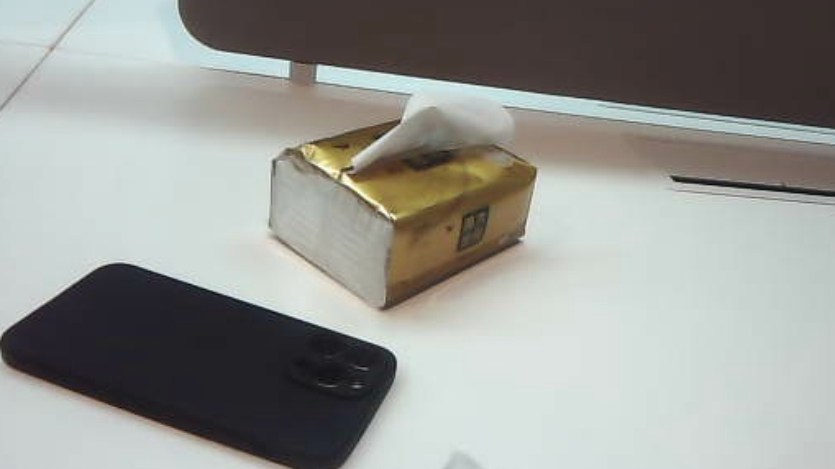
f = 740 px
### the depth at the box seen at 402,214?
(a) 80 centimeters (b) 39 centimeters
(b)

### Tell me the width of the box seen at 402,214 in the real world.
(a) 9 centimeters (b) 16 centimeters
(a)

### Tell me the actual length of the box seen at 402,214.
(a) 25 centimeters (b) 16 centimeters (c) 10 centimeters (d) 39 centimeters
(b)

